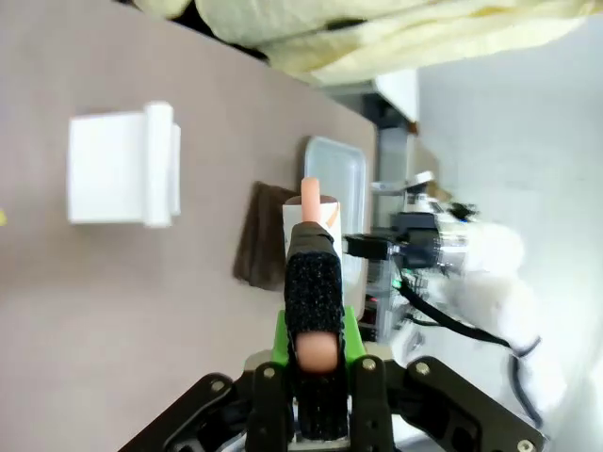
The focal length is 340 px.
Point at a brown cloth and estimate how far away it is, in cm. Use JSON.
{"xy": [260, 253], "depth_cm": 55.1}
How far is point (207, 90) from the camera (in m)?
0.418
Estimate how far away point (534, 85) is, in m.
2.717
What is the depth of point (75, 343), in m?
0.293
